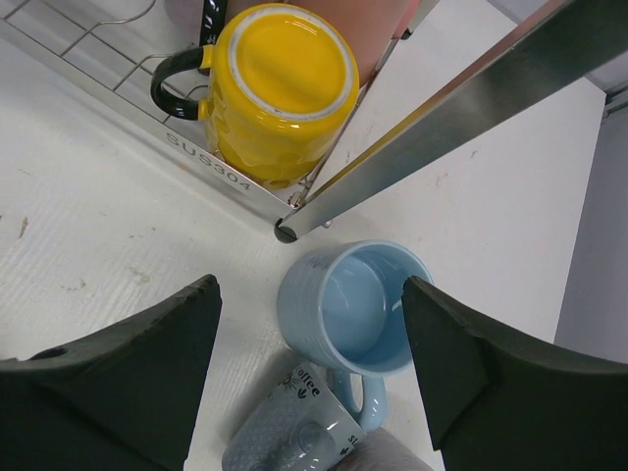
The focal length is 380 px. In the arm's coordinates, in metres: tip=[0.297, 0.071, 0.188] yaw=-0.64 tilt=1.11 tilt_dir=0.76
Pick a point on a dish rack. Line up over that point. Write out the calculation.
Dish rack: pixel (101, 51)
Spot straight below the gripper: (246, 299)
Offset right in the image ≈ -0.125 m
Offset up in the image ≈ 0.196 m
Image right, in the arm's axes = (cos(yaw), sin(yaw)) = (cos(-0.64), sin(-0.64)) = (0.802, -0.597)
Image up, in the arm's axes = (-sin(yaw), cos(yaw)) = (0.597, 0.802)
Move = offset right · image right + offset up · image up = -0.125 · (0.802, -0.597) + 0.196 · (0.597, 0.802) = (0.017, 0.232) m
New position = tip + move = (0.297, 0.071) + (0.017, 0.232) = (0.314, 0.303) m
Distance to move = √(0.017² + 0.232²) = 0.233 m
Lined up before moving (within 0.02 m)? 0.233 ≥ 0.02, so no
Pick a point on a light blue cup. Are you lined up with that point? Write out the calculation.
Light blue cup: pixel (339, 301)
Spot straight below the gripper: (246, 299)
Offset right in the image ≈ 0.078 m
Offset up in the image ≈ -0.001 m
Image right, in the arm's axes = (cos(yaw), sin(yaw)) = (cos(-0.64), sin(-0.64)) = (0.802, -0.597)
Image up, in the arm's axes = (-sin(yaw), cos(yaw)) = (0.597, 0.802)
Move = offset right · image right + offset up · image up = 0.078 · (0.802, -0.597) + (-0.001) · (0.597, 0.802) = (0.062, -0.047) m
New position = tip + move = (0.297, 0.071) + (0.062, -0.047) = (0.359, 0.024) m
Distance to move = √(0.062² + (-0.047)²) = 0.078 m
Lined up (within 0.02 m)? 0.078 ≥ 0.02, so no
